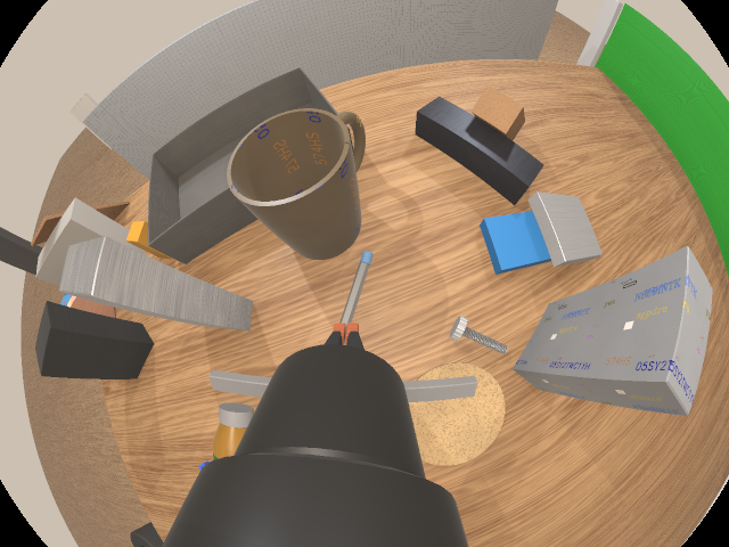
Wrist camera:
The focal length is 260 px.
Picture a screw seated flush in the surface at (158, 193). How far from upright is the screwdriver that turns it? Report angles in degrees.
90
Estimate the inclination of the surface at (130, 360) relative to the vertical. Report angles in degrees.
0
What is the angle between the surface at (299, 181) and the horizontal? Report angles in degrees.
87
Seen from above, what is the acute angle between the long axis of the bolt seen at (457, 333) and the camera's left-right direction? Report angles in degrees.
27
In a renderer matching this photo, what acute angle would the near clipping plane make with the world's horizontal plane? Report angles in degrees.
17
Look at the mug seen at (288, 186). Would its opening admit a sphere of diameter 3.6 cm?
Yep
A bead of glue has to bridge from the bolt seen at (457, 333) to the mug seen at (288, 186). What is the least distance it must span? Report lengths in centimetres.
10.8
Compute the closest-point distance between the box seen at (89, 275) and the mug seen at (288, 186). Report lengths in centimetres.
5.6
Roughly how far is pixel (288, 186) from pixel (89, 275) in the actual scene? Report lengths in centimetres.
17.5
